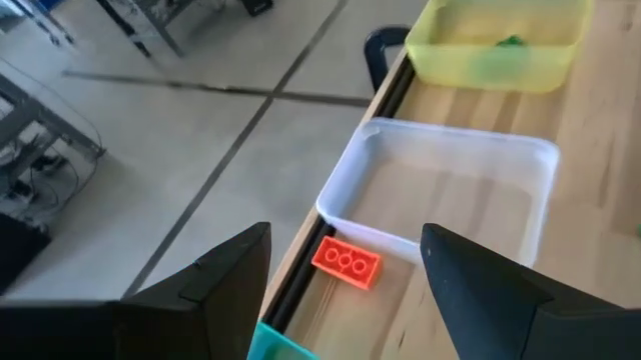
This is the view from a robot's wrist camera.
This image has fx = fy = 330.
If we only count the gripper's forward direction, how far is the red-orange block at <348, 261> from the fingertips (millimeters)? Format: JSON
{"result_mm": 188}

